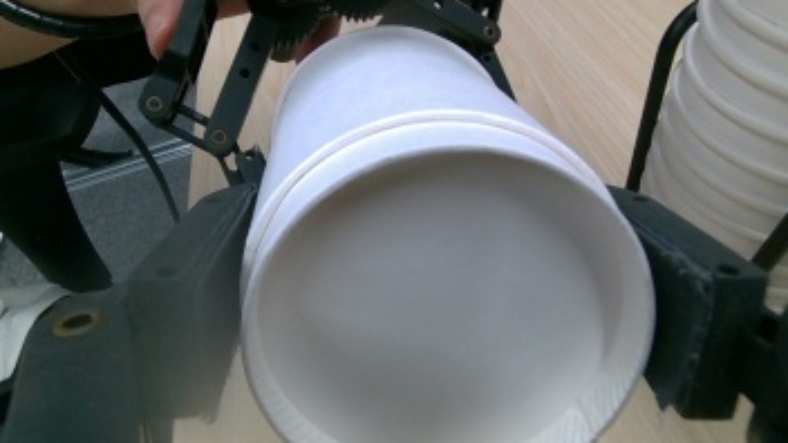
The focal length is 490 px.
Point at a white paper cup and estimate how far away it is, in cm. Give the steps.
Position in the image: (446, 332)
Edge pixels: (249, 239), (634, 239)
Size in pixels = 634 − 249 = 385 px
Actual size ≈ 5.8 cm
Depth = focal length × actual size ÷ size in pixels = 490 × 5.8 ÷ 385 = 7.4 cm
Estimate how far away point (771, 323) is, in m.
0.070
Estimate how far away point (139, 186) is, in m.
1.199
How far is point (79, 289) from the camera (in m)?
0.502
